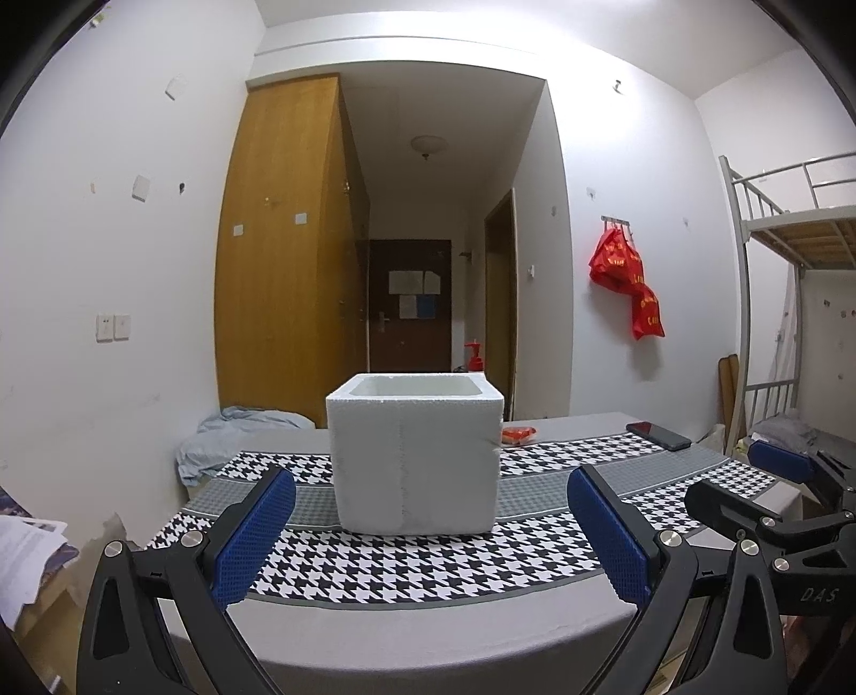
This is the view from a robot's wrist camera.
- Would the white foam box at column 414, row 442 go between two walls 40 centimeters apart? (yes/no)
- Yes
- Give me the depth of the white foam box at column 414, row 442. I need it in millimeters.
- About 320 millimeters from the camera.
